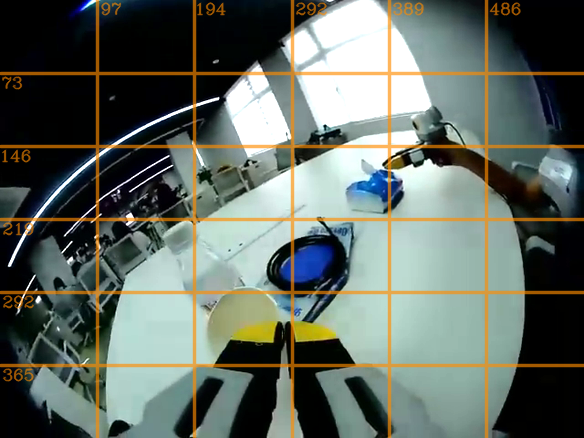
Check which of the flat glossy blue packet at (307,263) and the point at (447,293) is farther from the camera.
The flat glossy blue packet at (307,263)
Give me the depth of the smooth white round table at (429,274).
21.4 centimeters
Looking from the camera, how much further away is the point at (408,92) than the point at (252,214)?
77.0 centimeters
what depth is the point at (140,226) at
246.7 centimeters
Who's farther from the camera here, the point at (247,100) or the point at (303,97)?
The point at (247,100)
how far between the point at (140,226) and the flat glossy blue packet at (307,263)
325.4 centimeters
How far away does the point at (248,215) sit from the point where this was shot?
73.3 centimeters
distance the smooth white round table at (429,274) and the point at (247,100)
497.9 centimeters
